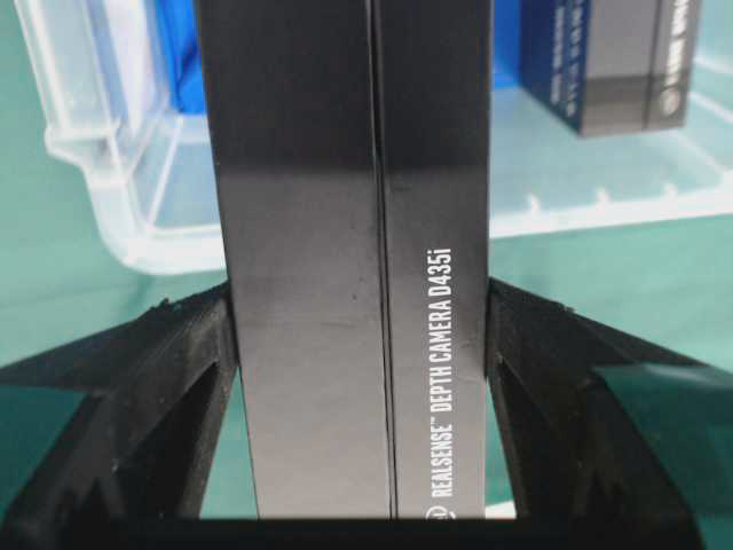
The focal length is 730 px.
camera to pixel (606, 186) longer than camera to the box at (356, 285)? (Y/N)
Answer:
Y.
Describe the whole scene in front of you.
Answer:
A long black box labelled 'REALSENSE DEPTH CAMERA D435i' fills the middle of the view, between the two dark fingers of your gripper. Behind it is a clear plastic bin holding something bright blue and another dark box with white lettering. The bin sits on a green surface.
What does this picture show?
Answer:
It shows a black RealSense depth camera box between your gripper's fingers, above a clear plastic bin with a blue item and another dark box in it.
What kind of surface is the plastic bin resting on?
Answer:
It is resting on a plain green surface.
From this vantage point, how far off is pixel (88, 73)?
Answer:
Around 25.1 cm.
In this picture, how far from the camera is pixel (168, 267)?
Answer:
28.8 cm from the camera.
